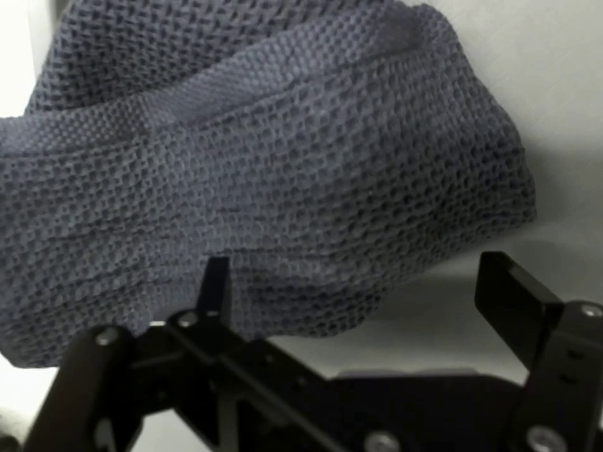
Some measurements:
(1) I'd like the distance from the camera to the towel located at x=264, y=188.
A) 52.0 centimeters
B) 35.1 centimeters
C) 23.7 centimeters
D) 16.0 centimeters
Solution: D) 16.0 centimeters
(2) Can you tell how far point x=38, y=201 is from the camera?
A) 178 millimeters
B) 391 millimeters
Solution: A) 178 millimeters
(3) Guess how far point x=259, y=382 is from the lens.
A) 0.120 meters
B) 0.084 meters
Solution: B) 0.084 meters
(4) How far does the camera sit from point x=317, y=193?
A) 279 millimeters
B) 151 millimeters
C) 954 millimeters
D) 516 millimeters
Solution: B) 151 millimeters
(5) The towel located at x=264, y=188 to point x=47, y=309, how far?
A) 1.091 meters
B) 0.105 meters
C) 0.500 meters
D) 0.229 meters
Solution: B) 0.105 meters
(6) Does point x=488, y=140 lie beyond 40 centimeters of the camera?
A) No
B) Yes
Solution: A) No
